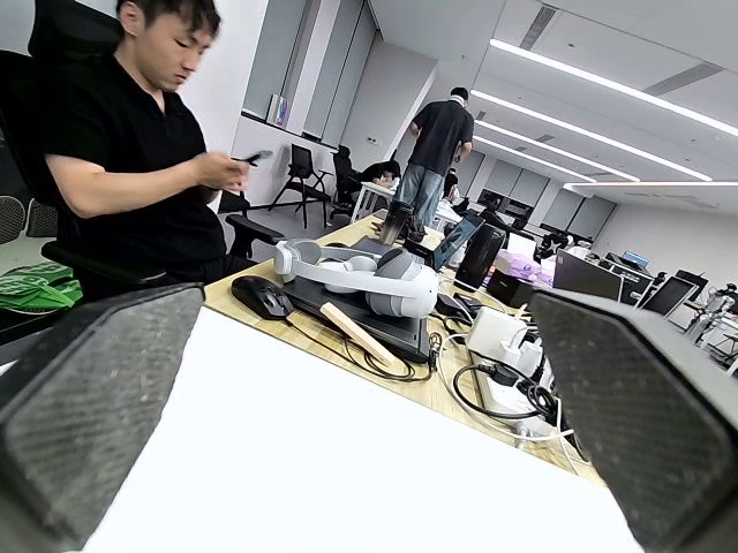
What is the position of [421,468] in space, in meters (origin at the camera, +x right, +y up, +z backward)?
(0.053, -0.180, -0.343)

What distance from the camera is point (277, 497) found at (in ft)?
0.866

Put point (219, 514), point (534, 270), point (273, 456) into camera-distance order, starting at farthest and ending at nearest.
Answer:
point (534, 270), point (273, 456), point (219, 514)

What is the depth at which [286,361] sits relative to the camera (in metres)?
0.424

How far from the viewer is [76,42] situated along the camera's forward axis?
2.617 ft

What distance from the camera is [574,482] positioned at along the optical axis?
408 mm

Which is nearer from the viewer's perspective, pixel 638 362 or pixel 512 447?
pixel 638 362

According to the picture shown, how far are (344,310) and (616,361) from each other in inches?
20.04

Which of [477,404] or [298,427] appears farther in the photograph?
[477,404]

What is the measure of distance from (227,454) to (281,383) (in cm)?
10.9

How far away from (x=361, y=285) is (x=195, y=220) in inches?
23.88

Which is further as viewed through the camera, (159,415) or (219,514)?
(219,514)

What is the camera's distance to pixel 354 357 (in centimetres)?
49.3

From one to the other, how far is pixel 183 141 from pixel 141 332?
0.994 m

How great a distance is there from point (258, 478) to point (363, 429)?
12.2 centimetres

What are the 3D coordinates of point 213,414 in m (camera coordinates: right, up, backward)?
(-0.137, -0.115, -0.312)

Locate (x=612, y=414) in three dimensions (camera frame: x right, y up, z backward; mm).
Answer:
(43, -23, -62)

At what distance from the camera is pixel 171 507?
231mm

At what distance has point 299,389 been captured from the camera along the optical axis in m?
0.385

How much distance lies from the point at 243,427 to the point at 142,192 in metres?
0.646

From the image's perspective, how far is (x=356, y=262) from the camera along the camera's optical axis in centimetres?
67.0

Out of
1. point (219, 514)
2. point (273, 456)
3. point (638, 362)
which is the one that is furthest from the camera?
point (273, 456)

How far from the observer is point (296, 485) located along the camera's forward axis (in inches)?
10.93
